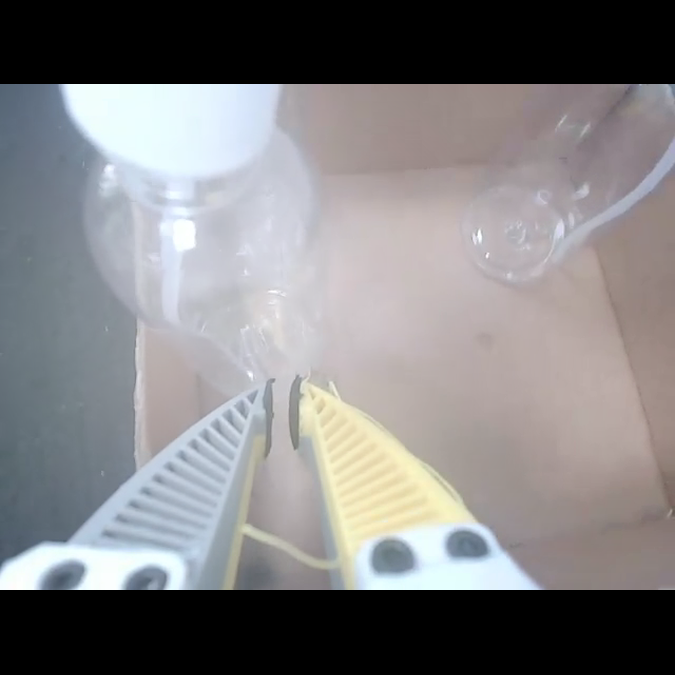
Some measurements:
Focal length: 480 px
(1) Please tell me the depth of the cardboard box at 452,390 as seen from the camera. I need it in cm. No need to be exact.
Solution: Around 17 centimetres.
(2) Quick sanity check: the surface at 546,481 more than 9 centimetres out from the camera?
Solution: Yep.
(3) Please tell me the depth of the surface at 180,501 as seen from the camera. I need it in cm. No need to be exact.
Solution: Around 9 centimetres.
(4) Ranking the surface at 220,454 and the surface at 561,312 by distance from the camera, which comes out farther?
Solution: The surface at 561,312.
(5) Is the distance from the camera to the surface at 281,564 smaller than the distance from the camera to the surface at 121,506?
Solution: Nope.
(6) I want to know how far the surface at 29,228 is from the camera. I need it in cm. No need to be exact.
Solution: Around 19 centimetres.
